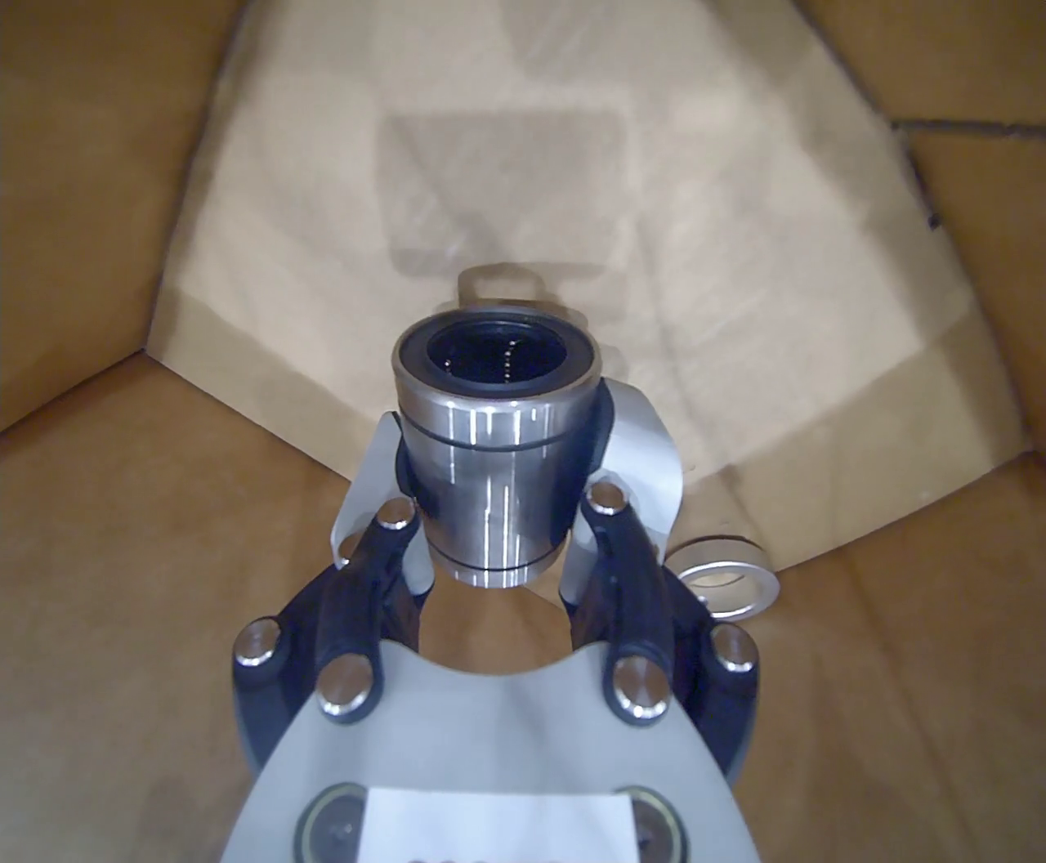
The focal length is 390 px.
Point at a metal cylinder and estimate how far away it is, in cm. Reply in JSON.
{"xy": [502, 418], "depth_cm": 8.5}
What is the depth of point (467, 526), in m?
0.10
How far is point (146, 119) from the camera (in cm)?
8.9
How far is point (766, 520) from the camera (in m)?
0.17
